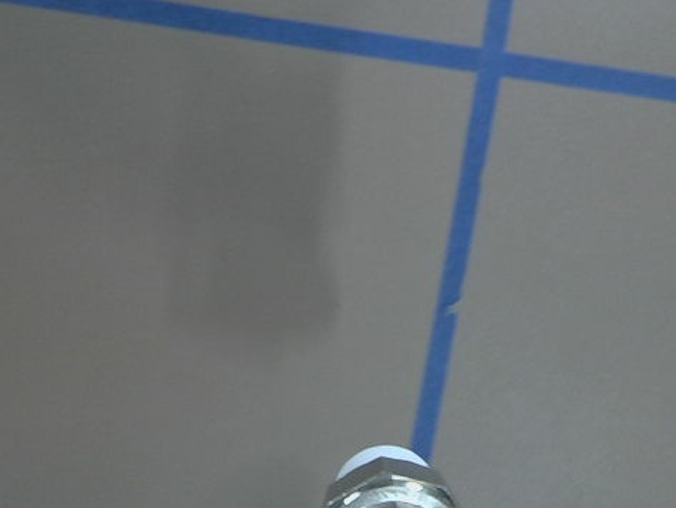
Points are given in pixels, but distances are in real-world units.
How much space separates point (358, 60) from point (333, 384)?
0.138 meters

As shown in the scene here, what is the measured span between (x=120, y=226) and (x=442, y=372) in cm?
15.1

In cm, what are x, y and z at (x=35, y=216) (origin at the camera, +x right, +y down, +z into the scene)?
(-12.8, -1.6, 28.3)

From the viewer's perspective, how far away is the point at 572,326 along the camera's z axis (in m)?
0.285

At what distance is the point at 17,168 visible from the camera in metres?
0.281

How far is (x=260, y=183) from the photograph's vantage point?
0.279m

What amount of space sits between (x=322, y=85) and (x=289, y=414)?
14.2cm

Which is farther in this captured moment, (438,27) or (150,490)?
(150,490)

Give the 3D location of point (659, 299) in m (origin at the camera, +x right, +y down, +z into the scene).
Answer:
(0.138, 0.020, 0.282)

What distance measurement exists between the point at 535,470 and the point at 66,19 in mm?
277

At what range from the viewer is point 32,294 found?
0.288 meters

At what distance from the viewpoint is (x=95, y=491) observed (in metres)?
0.299

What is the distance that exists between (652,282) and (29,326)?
0.269m

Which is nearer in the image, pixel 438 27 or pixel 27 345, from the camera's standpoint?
pixel 438 27

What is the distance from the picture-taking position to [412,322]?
0.286 meters

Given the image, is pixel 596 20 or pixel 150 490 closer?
pixel 596 20

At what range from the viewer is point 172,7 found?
27.1cm

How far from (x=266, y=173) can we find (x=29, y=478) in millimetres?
172

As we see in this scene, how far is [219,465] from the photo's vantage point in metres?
0.296

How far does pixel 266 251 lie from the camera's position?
0.283 metres

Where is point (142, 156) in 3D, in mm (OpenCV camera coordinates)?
(-82, -41, 279)
